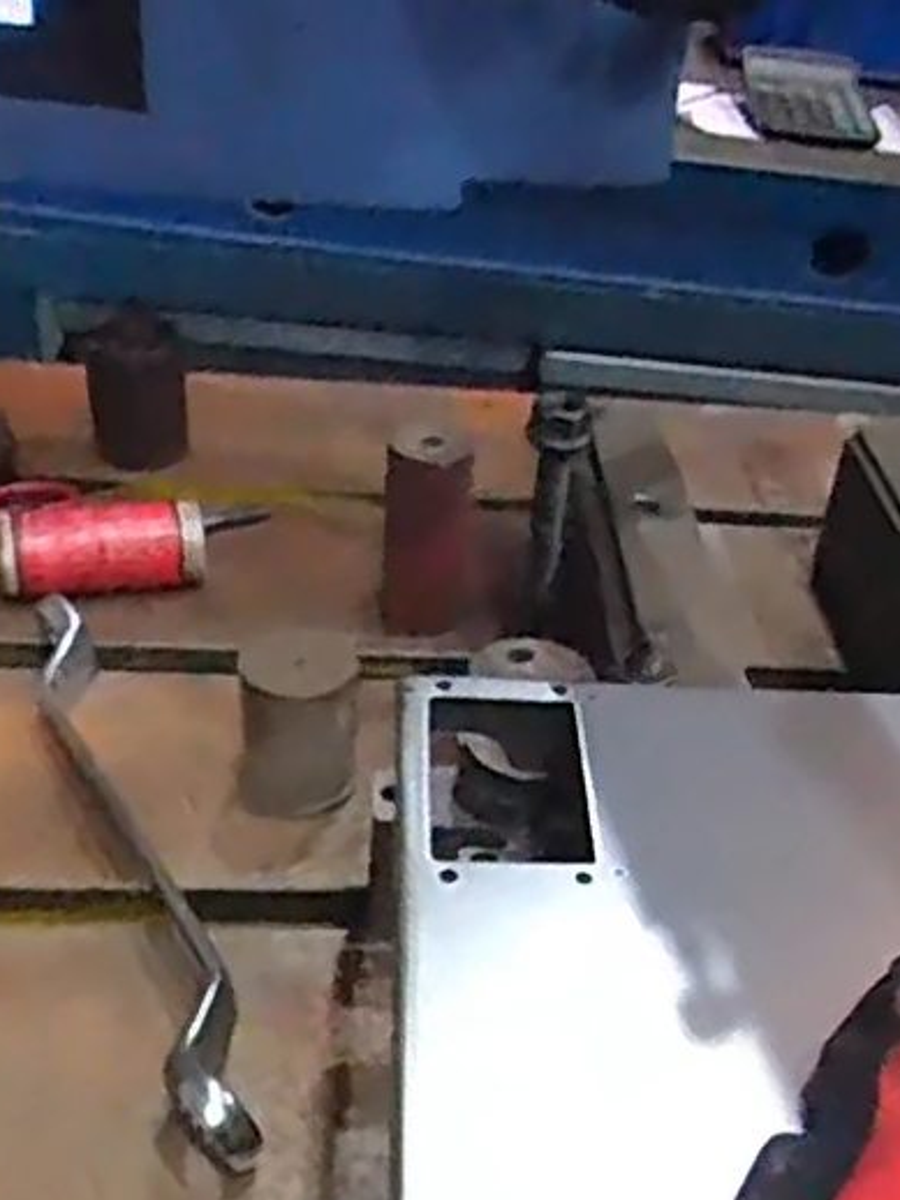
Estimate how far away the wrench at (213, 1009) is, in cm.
50.4
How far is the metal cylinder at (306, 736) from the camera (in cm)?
53.8
